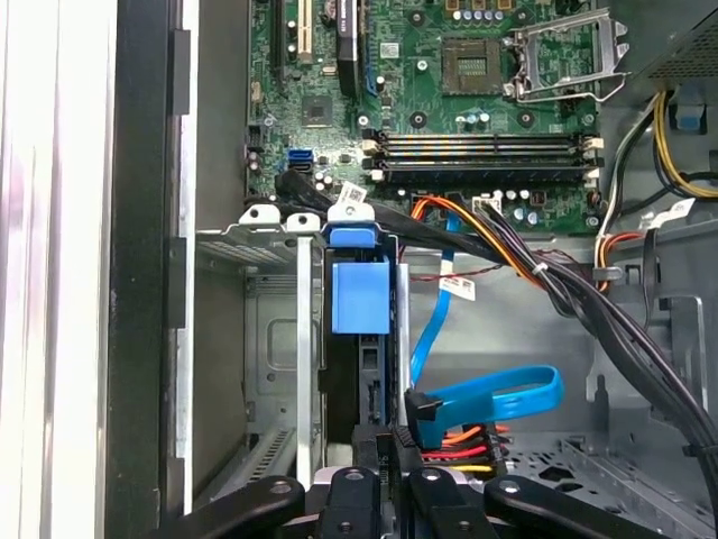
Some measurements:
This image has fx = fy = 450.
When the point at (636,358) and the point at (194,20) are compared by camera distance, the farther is the point at (636,358).
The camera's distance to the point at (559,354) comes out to 316 mm.
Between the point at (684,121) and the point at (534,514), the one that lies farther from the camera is the point at (684,121).
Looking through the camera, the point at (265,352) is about 317 mm away.
